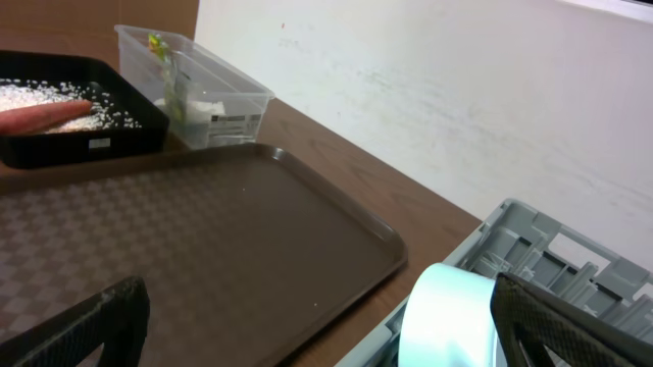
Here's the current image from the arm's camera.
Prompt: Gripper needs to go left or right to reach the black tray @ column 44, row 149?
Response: left

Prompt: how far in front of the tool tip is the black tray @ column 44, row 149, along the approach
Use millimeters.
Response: 261

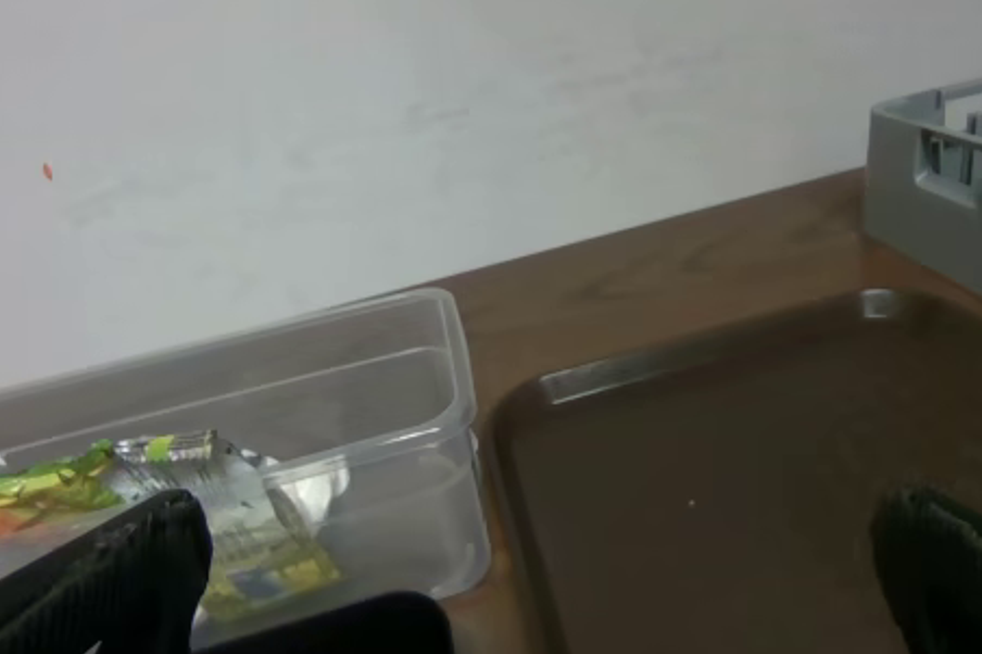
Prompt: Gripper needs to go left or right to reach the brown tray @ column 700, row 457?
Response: right

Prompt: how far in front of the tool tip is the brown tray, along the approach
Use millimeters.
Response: 218

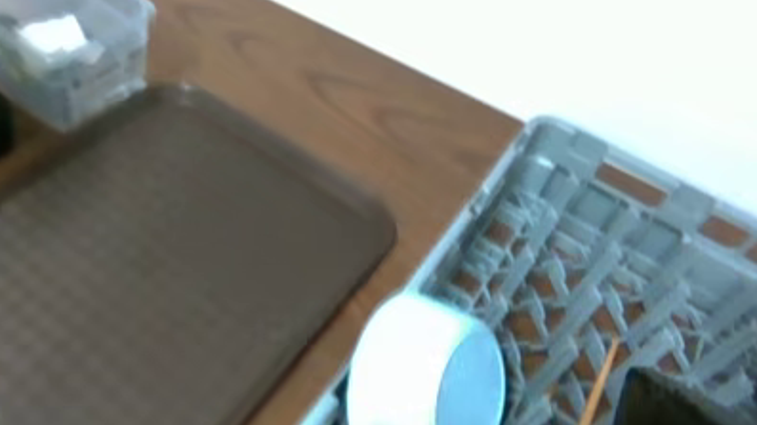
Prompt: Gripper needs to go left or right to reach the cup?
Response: right

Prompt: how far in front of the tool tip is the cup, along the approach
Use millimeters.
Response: 205

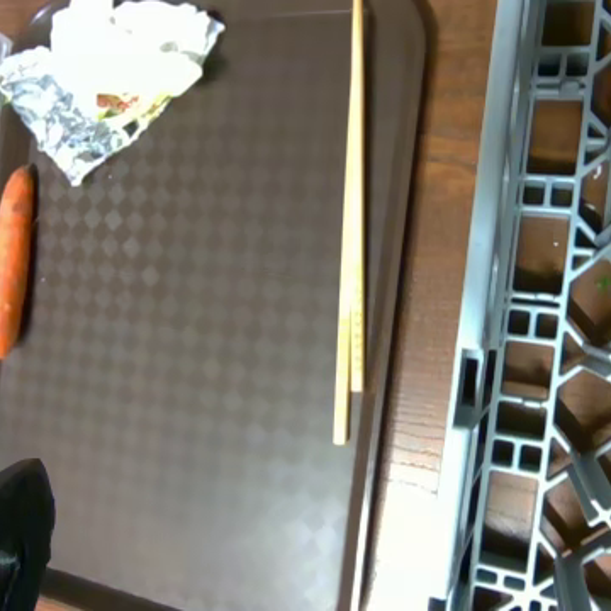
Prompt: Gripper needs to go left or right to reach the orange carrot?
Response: left

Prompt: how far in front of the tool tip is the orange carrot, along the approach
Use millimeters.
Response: 265

